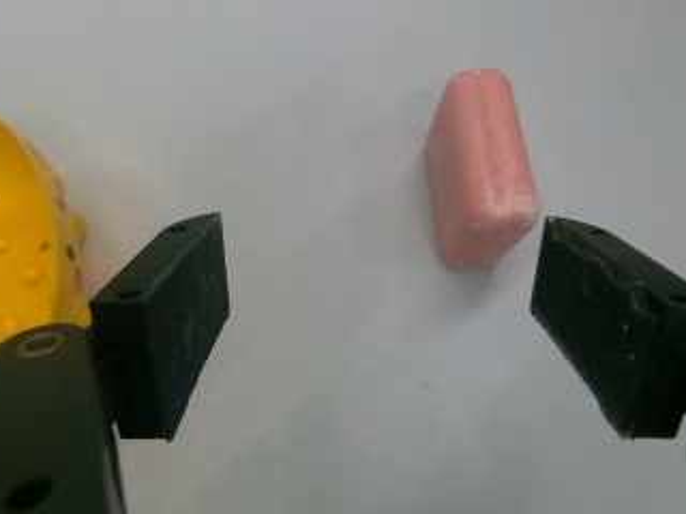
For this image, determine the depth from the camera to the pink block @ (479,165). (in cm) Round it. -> 18 cm
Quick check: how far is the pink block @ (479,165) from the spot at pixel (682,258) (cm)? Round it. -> 13 cm
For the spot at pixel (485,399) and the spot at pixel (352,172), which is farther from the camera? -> the spot at pixel (352,172)
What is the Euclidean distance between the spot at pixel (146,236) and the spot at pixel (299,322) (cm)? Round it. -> 8 cm
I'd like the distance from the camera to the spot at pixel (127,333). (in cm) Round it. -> 7 cm
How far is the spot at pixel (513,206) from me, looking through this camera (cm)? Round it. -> 17 cm
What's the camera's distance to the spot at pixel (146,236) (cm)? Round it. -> 22 cm
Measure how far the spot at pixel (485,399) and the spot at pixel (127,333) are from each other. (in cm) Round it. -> 16 cm
